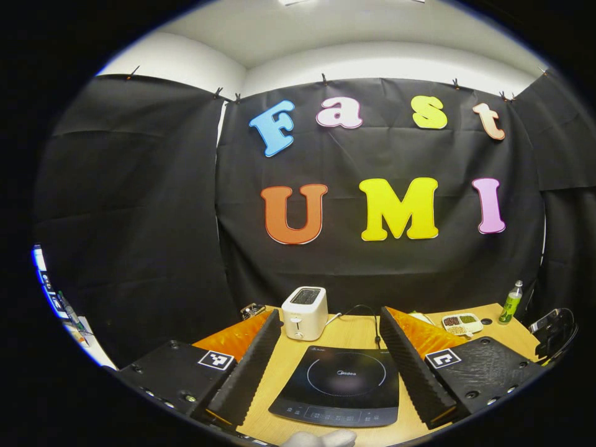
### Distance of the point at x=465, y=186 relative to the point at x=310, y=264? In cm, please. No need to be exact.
81 centimeters

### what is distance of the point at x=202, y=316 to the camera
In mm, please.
780 millimeters

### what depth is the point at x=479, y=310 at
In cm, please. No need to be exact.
47 centimeters

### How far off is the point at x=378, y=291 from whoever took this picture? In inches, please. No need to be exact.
30 inches

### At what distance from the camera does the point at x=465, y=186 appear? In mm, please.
622 millimeters

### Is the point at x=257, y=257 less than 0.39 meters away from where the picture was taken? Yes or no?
No

